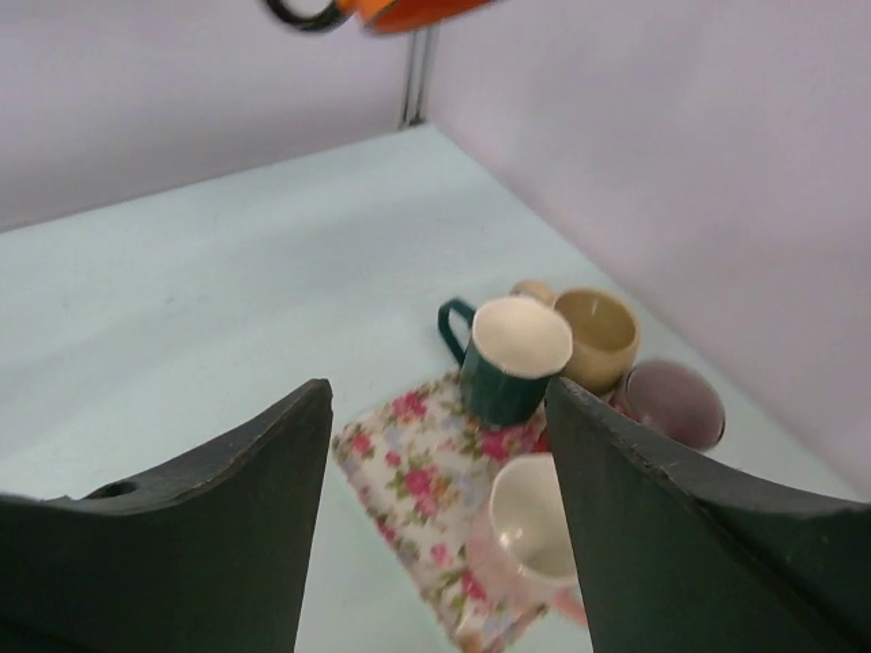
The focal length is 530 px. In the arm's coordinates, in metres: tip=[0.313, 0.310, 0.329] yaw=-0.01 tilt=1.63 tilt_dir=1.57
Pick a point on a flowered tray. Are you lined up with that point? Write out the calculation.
Flowered tray: pixel (422, 463)
Spot straight below the gripper: (370, 645)
Gap right in the image ≈ 0.034 m
Gap up in the image ≈ 0.142 m
Image right, in the arm's axes = (cos(yaw), sin(yaw)) = (cos(-0.01), sin(-0.01)) = (1.000, -0.010)
Image up, in the arm's axes = (-sin(yaw), cos(yaw)) = (0.010, 1.000)
Move = gap right × image right + gap up × image up = 0.034 × (1.000, -0.010) + 0.142 × (0.010, 1.000) = (0.035, 0.142) m
Target = tip + move = (0.313, 0.310) + (0.035, 0.142) = (0.348, 0.452) m
Length of the move = √(0.035² + 0.142²) = 0.146 m
Lined up (within 0.02 m)? 0.146 ≥ 0.02, so no
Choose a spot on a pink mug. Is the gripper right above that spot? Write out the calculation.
Pink mug: pixel (512, 563)
Spot straight below the gripper: (370, 645)
Gap right in the image ≈ 0.077 m
Gap up in the image ≈ 0.024 m
Image right, in the arm's axes = (cos(yaw), sin(yaw)) = (cos(-0.01), sin(-0.01)) = (1.000, -0.010)
Image up, in the arm's axes = (-sin(yaw), cos(yaw)) = (0.010, 1.000)
Move = gap right × image right + gap up × image up = 0.077 × (1.000, -0.010) + 0.024 × (0.010, 1.000) = (0.077, 0.023) m
Target = tip + move = (0.313, 0.310) + (0.077, 0.023) = (0.390, 0.333) m
Length of the move = √(0.077² + 0.023²) = 0.080 m
Lined up (within 0.02 m)? 0.080 ≥ 0.02, so no
